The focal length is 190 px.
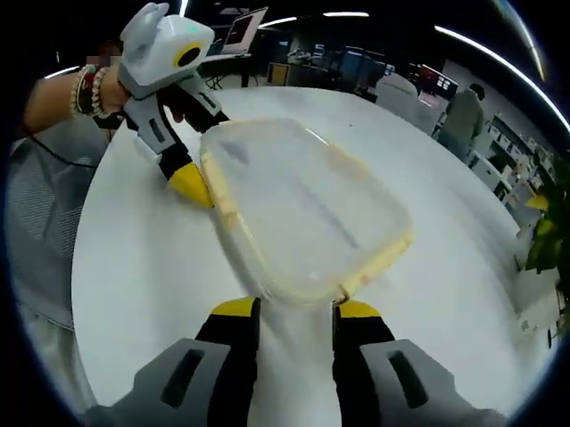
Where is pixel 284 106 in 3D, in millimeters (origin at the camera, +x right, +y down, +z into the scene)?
(-5, -301, 469)

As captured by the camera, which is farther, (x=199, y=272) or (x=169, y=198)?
(x=169, y=198)

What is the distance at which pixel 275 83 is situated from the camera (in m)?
4.31

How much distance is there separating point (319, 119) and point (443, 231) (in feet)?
1.21

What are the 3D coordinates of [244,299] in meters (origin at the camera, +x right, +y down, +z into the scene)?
(-0.023, 0.049, 0.098)

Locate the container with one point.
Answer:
[307, 210]

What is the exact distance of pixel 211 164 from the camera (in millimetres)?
150

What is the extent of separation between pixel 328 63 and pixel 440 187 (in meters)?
5.21

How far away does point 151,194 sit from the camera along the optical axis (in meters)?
0.19

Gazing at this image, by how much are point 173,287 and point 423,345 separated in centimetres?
22.4

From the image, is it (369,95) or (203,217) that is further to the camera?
(369,95)

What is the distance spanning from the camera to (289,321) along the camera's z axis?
121 mm

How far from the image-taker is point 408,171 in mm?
315

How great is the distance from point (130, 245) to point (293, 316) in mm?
166

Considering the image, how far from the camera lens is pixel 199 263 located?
5.62 inches

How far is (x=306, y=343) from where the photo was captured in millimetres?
110

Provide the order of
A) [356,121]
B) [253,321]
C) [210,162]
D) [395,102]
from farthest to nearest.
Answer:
1. [395,102]
2. [356,121]
3. [210,162]
4. [253,321]

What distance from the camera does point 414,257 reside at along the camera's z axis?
0.17 m
